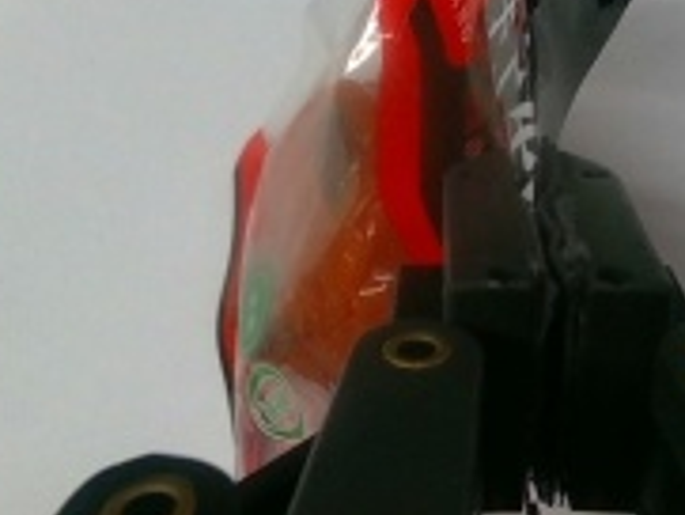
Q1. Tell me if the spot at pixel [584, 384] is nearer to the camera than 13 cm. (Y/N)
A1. Y.

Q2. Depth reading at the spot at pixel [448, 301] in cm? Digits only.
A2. 8.1

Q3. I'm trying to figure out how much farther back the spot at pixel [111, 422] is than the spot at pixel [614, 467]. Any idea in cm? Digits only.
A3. 13.5

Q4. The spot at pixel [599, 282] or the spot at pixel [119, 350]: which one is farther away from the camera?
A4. spot at pixel [119, 350]

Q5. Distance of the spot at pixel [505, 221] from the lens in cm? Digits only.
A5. 9.0

